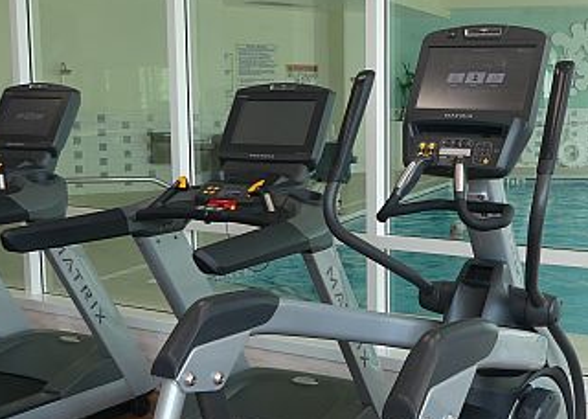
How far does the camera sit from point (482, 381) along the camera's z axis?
8.61ft

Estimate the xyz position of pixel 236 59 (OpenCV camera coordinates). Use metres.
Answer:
(-0.27, -0.72, 4.94)

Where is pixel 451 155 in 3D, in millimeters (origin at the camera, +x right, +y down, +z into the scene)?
(427, -148, 2683)

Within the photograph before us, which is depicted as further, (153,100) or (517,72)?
(153,100)

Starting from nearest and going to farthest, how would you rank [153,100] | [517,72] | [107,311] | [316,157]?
[517,72]
[316,157]
[107,311]
[153,100]

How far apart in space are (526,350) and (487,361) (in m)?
0.26

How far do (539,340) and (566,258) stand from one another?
145 centimetres

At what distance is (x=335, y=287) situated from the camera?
3557 millimetres

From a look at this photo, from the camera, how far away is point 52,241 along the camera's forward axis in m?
3.57

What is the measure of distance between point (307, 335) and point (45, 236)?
1.75 m

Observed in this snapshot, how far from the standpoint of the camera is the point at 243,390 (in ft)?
13.0

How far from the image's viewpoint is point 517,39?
8.93ft

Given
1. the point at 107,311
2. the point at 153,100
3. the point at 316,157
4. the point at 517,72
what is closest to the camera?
the point at 517,72

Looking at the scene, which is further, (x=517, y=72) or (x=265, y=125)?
(x=265, y=125)

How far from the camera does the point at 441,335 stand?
1860 millimetres

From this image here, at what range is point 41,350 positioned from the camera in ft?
15.1

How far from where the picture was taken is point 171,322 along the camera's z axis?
4970 mm

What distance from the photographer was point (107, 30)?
17.7 feet

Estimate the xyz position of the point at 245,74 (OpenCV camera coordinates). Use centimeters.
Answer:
(-23, -65, 493)

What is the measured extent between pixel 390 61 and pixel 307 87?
94 cm

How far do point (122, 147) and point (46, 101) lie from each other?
3.85ft

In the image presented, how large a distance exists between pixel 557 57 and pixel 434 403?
7.82 feet

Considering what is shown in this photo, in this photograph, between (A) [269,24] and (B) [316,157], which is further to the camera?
(A) [269,24]
